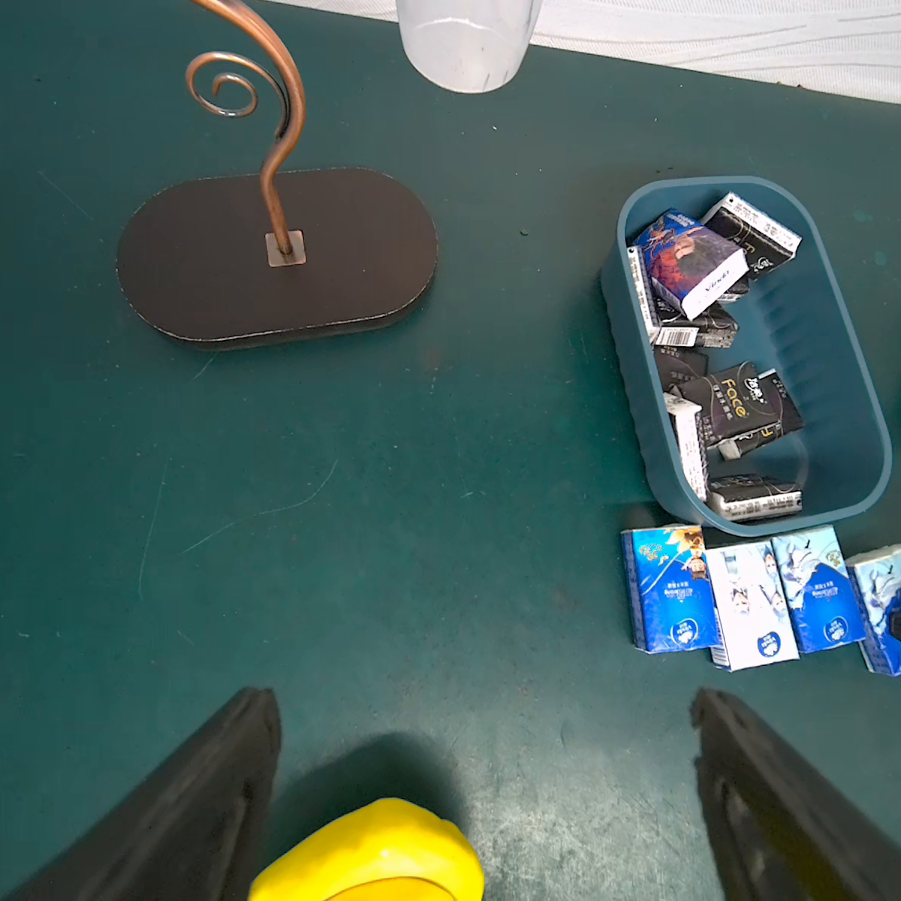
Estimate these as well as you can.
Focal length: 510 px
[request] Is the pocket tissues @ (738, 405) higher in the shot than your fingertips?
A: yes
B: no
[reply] A
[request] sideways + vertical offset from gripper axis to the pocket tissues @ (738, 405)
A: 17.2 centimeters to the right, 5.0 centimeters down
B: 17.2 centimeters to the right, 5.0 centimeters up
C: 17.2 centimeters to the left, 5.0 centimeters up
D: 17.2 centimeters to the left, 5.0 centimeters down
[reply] A
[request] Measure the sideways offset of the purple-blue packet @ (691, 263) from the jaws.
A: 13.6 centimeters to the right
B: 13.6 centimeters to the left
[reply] A
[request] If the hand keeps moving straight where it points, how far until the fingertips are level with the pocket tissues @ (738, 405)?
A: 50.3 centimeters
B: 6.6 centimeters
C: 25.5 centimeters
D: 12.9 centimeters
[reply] C
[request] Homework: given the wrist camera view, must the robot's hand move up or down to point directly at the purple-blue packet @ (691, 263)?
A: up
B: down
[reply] A
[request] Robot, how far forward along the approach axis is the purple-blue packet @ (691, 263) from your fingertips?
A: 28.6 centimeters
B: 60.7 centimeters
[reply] A
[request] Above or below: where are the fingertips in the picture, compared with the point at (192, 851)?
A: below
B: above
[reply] B
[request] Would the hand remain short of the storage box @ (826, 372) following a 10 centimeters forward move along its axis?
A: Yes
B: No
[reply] A
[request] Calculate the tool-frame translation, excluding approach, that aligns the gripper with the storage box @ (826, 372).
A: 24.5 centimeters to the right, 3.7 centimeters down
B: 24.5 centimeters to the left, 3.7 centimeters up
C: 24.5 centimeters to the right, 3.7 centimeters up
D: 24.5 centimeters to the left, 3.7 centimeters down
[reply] A
